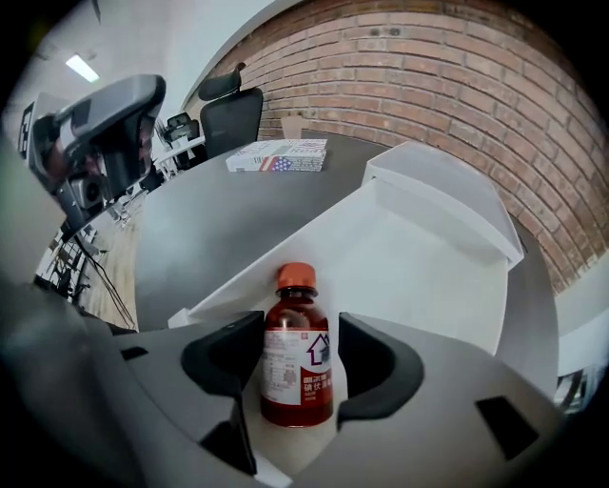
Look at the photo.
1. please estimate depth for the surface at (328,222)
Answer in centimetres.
I'd estimate 12.2 cm.
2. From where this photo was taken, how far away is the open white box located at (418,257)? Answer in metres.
0.133 m from the camera.
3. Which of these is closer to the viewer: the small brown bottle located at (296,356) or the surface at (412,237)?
Looks like the small brown bottle located at (296,356).
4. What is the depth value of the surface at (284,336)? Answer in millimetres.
Close to 73 mm.
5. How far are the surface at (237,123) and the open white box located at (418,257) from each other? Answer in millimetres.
It's about 946 mm.
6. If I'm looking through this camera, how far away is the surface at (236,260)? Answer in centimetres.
Close to 17.4 cm.
